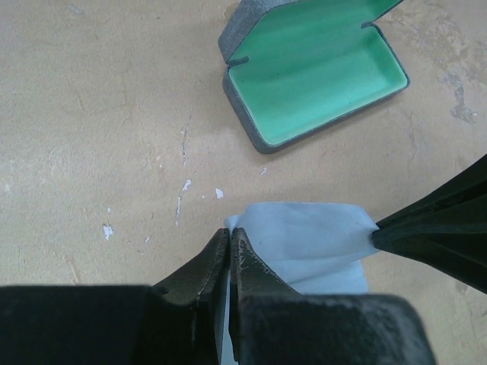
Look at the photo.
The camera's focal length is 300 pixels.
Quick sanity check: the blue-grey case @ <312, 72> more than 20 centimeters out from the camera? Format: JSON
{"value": true}

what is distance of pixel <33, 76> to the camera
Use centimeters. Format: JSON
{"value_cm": 17.8}

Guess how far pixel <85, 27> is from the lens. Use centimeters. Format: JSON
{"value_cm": 19.6}

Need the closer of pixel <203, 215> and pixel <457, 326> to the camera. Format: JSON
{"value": "pixel <203, 215>"}

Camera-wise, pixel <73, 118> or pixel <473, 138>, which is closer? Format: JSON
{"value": "pixel <73, 118>"}

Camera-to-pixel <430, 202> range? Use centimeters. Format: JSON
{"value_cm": 14.0}

